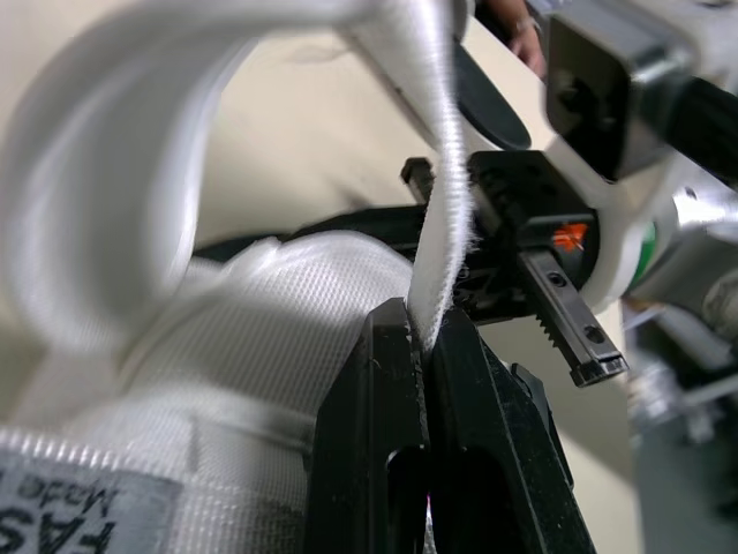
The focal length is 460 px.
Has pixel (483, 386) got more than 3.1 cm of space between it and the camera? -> yes
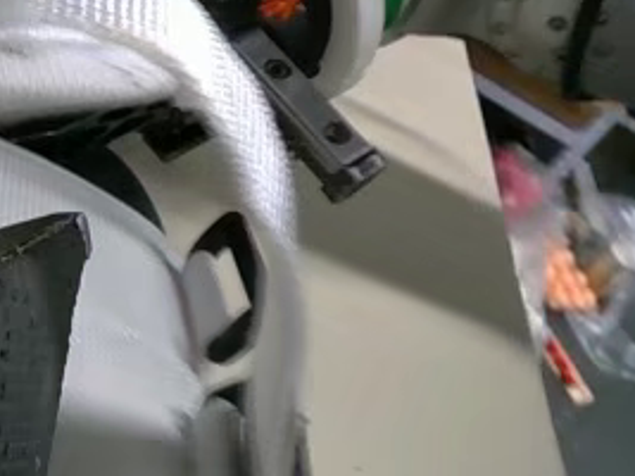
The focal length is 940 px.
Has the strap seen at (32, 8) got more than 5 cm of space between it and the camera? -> yes
